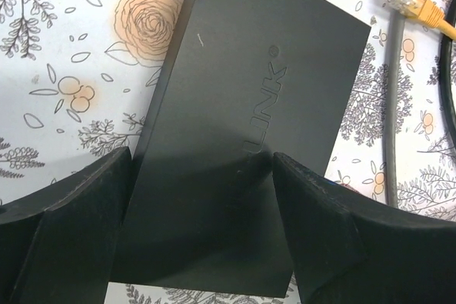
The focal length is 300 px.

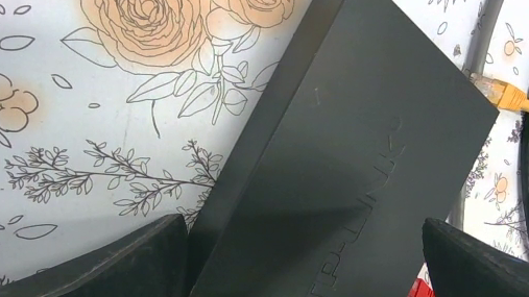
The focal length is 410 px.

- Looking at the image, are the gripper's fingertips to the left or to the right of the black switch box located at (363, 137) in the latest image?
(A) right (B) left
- (B)
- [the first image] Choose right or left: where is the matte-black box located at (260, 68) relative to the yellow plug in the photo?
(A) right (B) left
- (B)
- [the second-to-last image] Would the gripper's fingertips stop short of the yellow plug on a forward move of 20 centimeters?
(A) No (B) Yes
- (A)
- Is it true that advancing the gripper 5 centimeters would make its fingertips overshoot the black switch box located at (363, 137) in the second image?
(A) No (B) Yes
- (B)
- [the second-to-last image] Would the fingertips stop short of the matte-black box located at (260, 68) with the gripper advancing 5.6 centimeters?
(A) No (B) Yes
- (A)
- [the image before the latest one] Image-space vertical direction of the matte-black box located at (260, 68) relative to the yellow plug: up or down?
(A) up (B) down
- (B)
